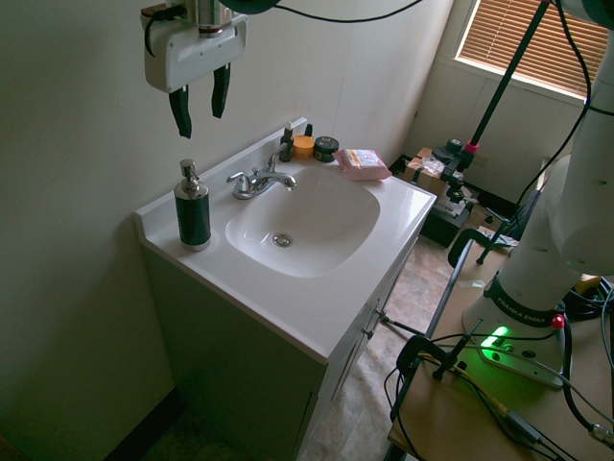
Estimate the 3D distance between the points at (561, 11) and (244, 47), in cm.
45.1
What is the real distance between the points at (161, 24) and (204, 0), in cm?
6.4
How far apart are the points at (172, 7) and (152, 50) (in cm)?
6.8
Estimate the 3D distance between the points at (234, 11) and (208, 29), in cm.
12.2
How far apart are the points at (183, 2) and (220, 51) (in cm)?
10.3
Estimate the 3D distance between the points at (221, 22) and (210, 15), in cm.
2.0
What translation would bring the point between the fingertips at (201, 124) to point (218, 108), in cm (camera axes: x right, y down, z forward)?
2.5, -3.3, 1.4
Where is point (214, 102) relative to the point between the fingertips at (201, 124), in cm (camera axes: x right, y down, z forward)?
1.9, -4.2, 1.0
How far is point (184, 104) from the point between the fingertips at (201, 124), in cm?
8.2
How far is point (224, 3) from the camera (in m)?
0.414
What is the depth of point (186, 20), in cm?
50.0
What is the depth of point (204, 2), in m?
0.487
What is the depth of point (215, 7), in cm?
49.8
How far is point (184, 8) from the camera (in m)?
0.490
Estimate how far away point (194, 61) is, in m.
0.542
